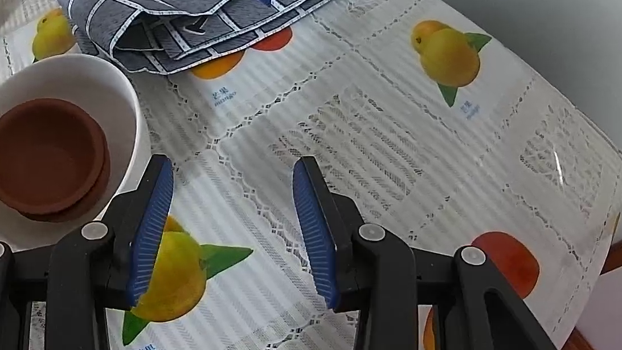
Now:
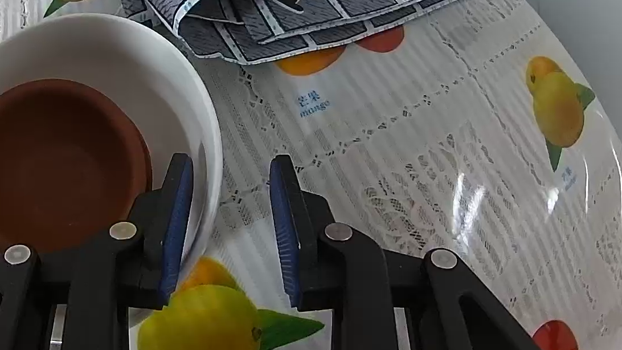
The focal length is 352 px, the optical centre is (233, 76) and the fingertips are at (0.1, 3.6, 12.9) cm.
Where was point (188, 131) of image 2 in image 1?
[135, 125]
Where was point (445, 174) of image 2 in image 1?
[334, 124]
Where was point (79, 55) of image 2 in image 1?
[55, 83]
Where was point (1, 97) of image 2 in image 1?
[7, 114]
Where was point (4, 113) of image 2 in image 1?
[8, 125]
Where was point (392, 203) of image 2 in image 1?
[291, 152]
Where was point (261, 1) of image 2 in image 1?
[174, 32]
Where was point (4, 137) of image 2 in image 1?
[9, 141]
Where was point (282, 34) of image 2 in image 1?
[190, 50]
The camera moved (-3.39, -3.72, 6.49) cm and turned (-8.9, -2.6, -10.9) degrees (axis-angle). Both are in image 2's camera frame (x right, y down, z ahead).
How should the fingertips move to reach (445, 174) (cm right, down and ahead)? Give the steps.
Same point in image 1: (334, 124)
Lens distortion: too large to triangulate
Depth by eye ≈ 14.3 cm
Right of the camera ≈ 10.2 cm
Down from the camera ≈ 4.8 cm
Offset = (right, down, depth) - fingertips = (10.2, 4.8, 14.3) - (0.1, 3.6, 12.9) = (10.1, 1.2, 1.4) cm
If I closed now, would that point be between the fingertips? no
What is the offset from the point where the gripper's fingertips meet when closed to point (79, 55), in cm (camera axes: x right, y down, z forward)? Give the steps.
Same point in image 1: (55, 83)
Lens distortion: large, but it has little effect on this depth
With the camera's turn undone = (55, 83) rotated by (8.9, 2.6, 10.9) degrees = (79, -4)
Parallax in y = -4 - 55 = -59 px
Pixels from centre = -4 - 76 = -80 px
Depth = (focal length × move down - pixels from centre × move ahead) / parallax = (352 × (-3.72) - (-80) × 6.49) / (-59) = (-1309.44 - (-519.2)) / (-59) = -790.24 / (-59) = 13.4 cm
Right of the camera ≈ -6.3 cm
Down from the camera ≈ -0.9 cm
Offset = (right, down, depth) - fingertips = (-6.3, -0.9, 13.4) - (0.1, 3.6, 12.9) = (-6.4, -4.5, 0.5) cm
If I closed now, would that point be between the fingertips? no
